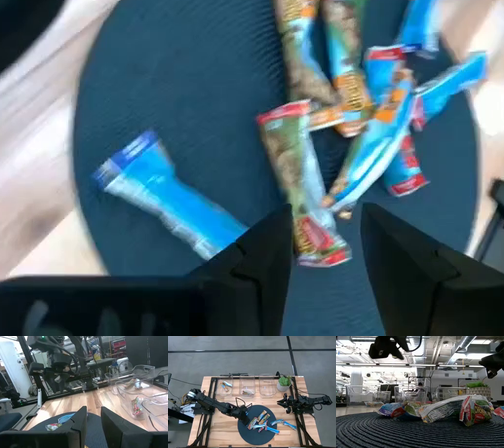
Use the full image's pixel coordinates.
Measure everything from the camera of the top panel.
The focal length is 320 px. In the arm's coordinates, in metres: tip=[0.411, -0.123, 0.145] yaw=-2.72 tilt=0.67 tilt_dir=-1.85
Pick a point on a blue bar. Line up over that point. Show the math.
Blue bar: at (167, 196)
Spot straight below the gripper: (230, 214)
Gap right in the image: about -0.043 m
Gap up in the image: about 0.012 m
Image right, in the arm's axes = (cos(yaw), sin(yaw)) = (cos(-2.72), sin(-2.72)) = (-0.912, -0.409)
Image up, in the arm's axes = (-sin(yaw), cos(yaw)) = (0.409, -0.912)
Move = gap right * image right + gap up * image up = -0.043 * (-0.912, -0.409) + 0.012 * (0.409, -0.912) = (0.044, 0.007) m
Target = tip + move = (0.411, -0.123) + (0.044, 0.007) = (0.455, -0.116) m
Length of the move = sqrt(0.044^2 + 0.007^2) = 0.045 m
Lined up before the move (within 0.02 m)? 0.045 >= 0.02, so no
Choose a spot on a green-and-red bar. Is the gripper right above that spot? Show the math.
Green-and-red bar: at (300, 175)
Spot straight below the gripper: (230, 214)
Gap right in the image: about 0.049 m
Gap up in the image: about 0.029 m
Image right, in the arm's axes = (cos(yaw), sin(yaw)) = (cos(-2.72), sin(-2.72)) = (-0.912, -0.409)
Image up, in the arm's axes = (-sin(yaw), cos(yaw)) = (0.409, -0.912)
Move = gap right * image right + gap up * image up = 0.049 * (-0.912, -0.409) + 0.029 * (0.409, -0.912) = (-0.033, -0.046) m
Target = tip + move = (0.411, -0.123) + (-0.033, -0.046) = (0.378, -0.169) m
Length of the move = sqrt((-0.033)^2 + (-0.046)^2) = 0.057 m
Lined up (within 0.02 m)? 0.057 >= 0.02, so no
